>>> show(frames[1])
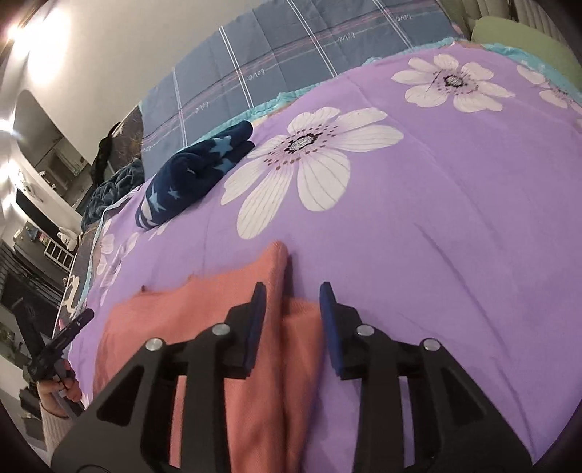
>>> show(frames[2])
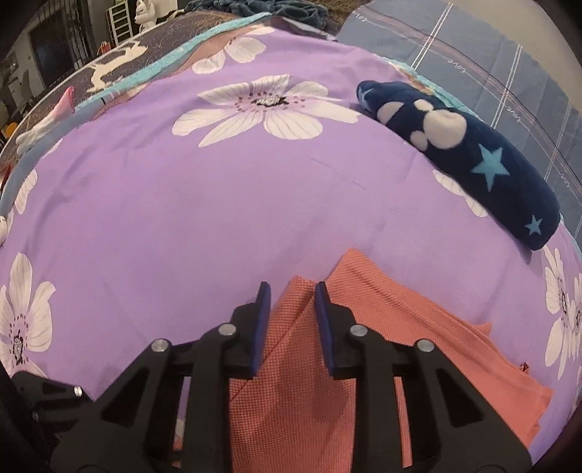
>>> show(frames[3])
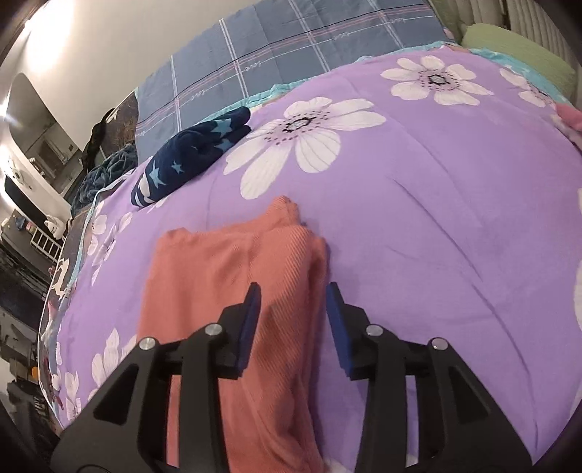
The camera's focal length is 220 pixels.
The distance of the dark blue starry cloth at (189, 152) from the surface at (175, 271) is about 8.6 in.
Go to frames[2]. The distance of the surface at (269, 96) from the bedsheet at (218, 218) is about 9.2 in.
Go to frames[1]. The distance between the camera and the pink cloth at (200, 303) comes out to 7.2 in.
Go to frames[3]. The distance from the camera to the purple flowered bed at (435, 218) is 5.3 in.
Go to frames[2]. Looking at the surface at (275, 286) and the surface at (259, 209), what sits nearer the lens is the surface at (275, 286).
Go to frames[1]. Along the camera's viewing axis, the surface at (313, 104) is 14.5 in out.
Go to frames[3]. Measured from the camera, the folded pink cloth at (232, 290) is 6.7 in away.
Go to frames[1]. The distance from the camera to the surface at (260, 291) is 4.4 in.
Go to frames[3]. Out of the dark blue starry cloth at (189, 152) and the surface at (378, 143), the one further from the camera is the dark blue starry cloth at (189, 152).
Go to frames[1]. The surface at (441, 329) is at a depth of 3.5 in.
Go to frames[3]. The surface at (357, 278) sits 5.6 in from the camera.
